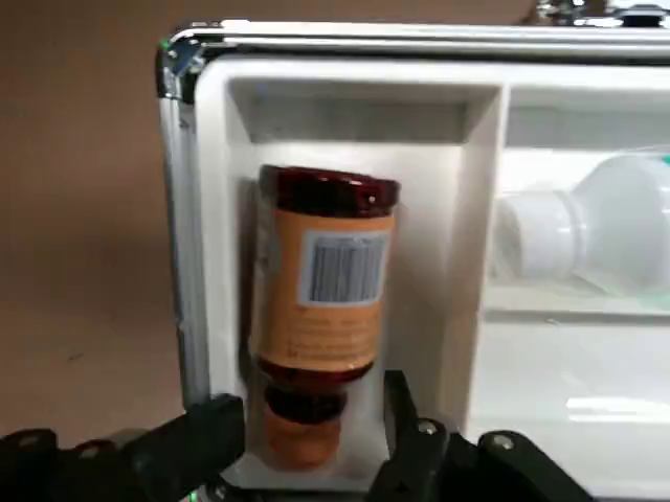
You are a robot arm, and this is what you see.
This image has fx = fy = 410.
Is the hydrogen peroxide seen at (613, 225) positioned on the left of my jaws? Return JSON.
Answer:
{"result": false}
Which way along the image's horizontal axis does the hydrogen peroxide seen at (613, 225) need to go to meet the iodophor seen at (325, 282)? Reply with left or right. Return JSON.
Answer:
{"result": "left"}
